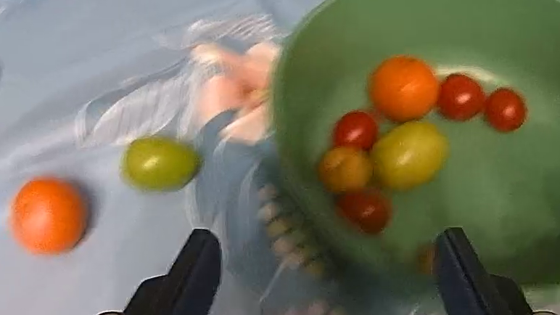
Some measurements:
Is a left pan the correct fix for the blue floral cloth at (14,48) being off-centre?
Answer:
yes
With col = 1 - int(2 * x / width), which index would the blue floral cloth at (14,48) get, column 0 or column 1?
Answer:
column 1
